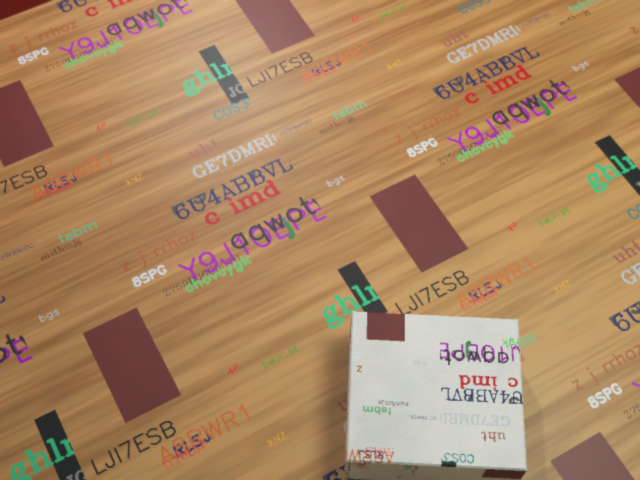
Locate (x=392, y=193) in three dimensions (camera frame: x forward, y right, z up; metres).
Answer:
(0.524, 0.040, 0.026)

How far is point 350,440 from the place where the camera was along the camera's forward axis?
0.426 meters

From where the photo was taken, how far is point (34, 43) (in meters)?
0.574

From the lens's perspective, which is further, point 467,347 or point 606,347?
point 606,347

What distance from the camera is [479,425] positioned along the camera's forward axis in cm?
43.0

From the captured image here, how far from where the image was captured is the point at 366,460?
422 mm

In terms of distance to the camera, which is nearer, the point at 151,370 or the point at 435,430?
the point at 435,430

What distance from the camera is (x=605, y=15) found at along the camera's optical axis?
0.589m

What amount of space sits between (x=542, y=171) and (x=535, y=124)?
32 millimetres

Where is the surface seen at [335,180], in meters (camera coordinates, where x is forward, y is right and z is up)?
(0.528, 0.009, 0.033)

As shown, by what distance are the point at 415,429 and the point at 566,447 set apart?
0.265 feet

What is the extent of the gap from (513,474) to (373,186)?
177mm

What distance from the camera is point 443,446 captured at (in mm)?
425

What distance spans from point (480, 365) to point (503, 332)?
2.1 cm

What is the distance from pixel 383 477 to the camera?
17.40 inches

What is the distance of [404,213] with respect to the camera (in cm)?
51.8

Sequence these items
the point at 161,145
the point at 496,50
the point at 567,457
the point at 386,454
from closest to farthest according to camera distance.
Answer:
the point at 386,454 → the point at 567,457 → the point at 161,145 → the point at 496,50
